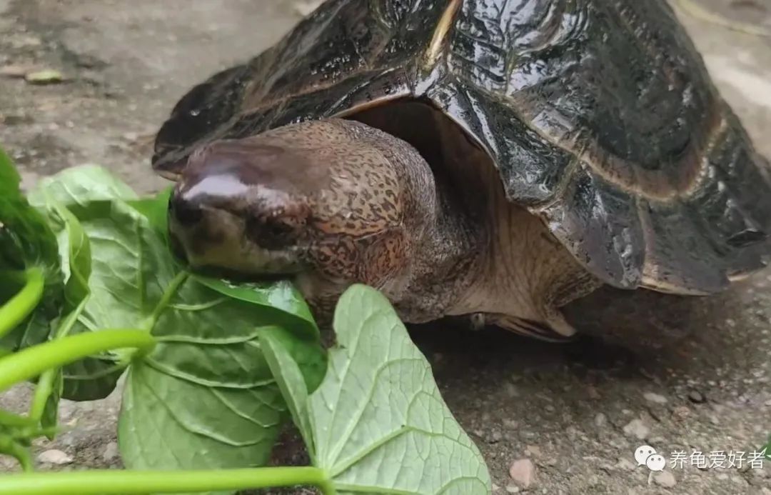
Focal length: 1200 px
the leafy vegetable @ 188,336 depth value = 12.9 inches
the surface at 302,328/the surface at 609,226 closer to camera = The surface at 302,328
the surface at 327,166 depth (from camera) = 13.5 inches
the leafy vegetable @ 188,336 ↔ the surface at 302,328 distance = 1.3 inches
the surface at 469,118 z distance from camera = 15.6 inches
the surface at 609,226 distance from the surface at 327,166 = 4.4 inches
